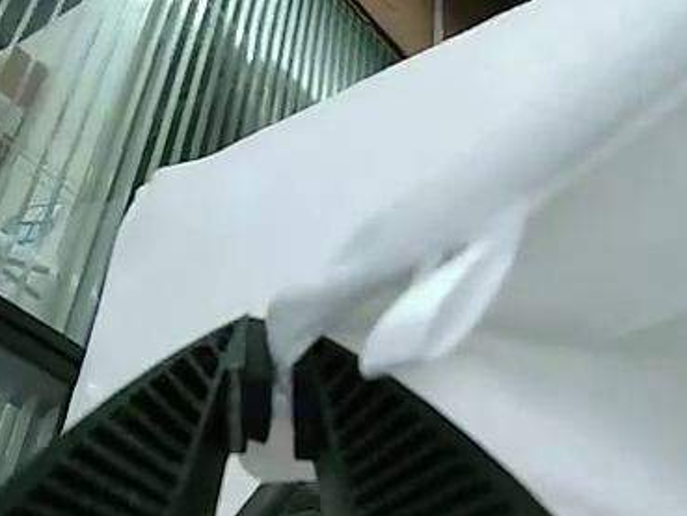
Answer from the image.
Operator: Any idea how far the surface at (121, 103) is from the surface at (131, 431) in inches? Leave out the unit.
Robot: 41.3
Operator: depth from camera for the surface at (207, 118)
Answer in inches. Leave out the unit.
Robot: 48.4
Operator: Judge whether the surface at (121, 103) lies more than 50 in away from the camera. (yes/no)
Robot: No.
Operator: How much farther into the scene does the surface at (112, 153) lie than the surface at (131, 431) in inches? Leave out the unit.
Robot: 37.1
Operator: Work out how far the surface at (242, 403) is from the camera's viewpoint. Answer in inches. Leave out the unit.
Robot: 4.7
Operator: Is it the surface at (429, 30) or the surface at (362, 135) that's closer to the camera?
Robot: surface at (362, 135)
Operator: What is the distance between the surface at (242, 403) and the surface at (207, 118), measured point to point in inches? Leave out the unit.
Robot: 45.2
Operator: Taking depth into account, what's the distance between the surface at (429, 30) and the surface at (112, 153) in inches? Leave out the unit.
Robot: 43.3
